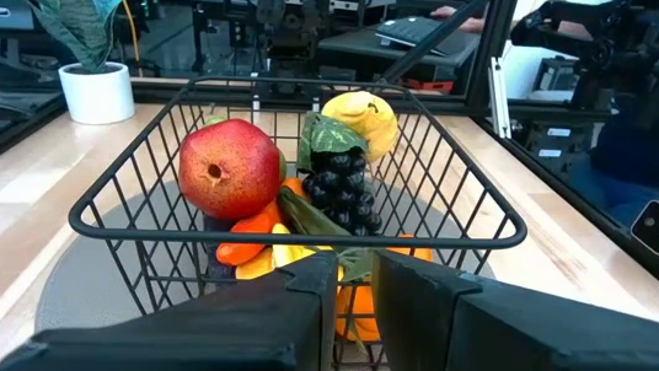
Q: If you measured from the camera, would the point at [603, 238] or the point at [277, 152] be closer?
A: point at [277, 152]
Q: Is distance camera to the point at [86, 35] smaller than 26 centimetres?
A: No
Q: Now find how far the point at [87, 19] is from the point at [19, 253]. [cm] No need to be exact.
A: 37
Q: Compute the depth of the point at [567, 366] in camera coordinates. [cm] No need to be exact.
A: 4
Q: Which is closest to the camera between the point at [87, 19] and the point at [371, 327]?
A: point at [371, 327]
